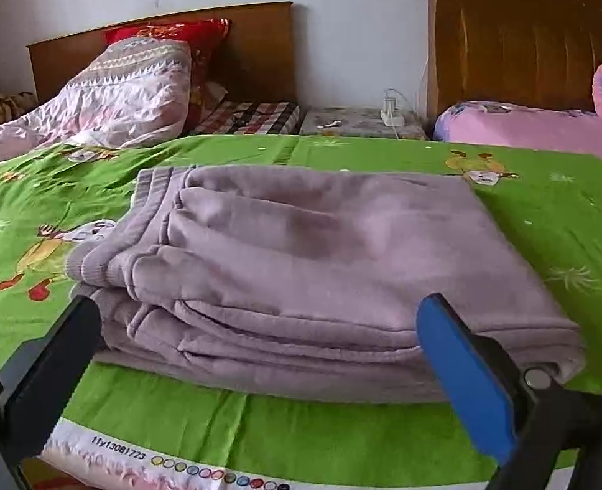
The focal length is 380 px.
What's the difference between how far the spot at pixel <523, 67> is and how far the green cartoon sheet at <323, 442> is from the camera?
a: 14 inches b: 84 inches c: 25 inches d: 46 inches
d
How far off is the green cartoon-print bedsheet at <572, 219> from whoever took this picture?
a: 9 inches b: 15 inches c: 6 inches
b
Next: depth of the spot at pixel <576, 55> minus depth of the spot at pixel <120, 441>.
a: 43 inches b: 28 inches
a
The spot at pixel <405, 416> or the spot at pixel <564, 107>, farther from camera?
a: the spot at pixel <564, 107> b: the spot at pixel <405, 416>
a
